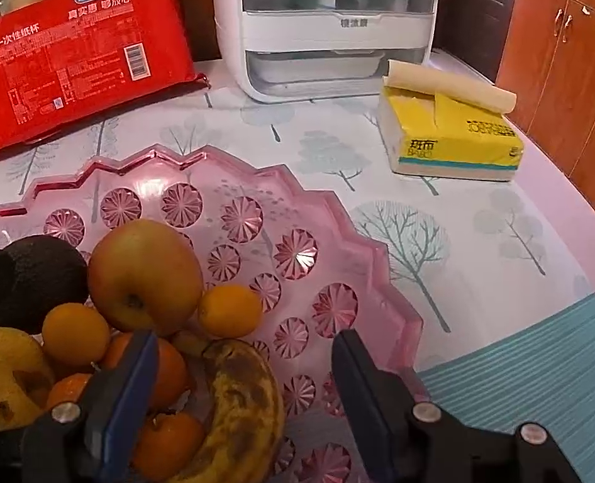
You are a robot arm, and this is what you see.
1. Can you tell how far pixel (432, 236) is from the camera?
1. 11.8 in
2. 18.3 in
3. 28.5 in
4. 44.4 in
1
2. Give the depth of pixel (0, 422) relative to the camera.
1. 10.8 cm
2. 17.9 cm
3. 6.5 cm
1
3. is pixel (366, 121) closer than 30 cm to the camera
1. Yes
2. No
2
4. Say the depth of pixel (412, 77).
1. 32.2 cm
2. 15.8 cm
1
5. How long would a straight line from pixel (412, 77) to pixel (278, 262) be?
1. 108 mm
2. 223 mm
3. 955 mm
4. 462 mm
2
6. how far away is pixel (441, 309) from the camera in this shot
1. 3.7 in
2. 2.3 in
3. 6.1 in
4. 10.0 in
4
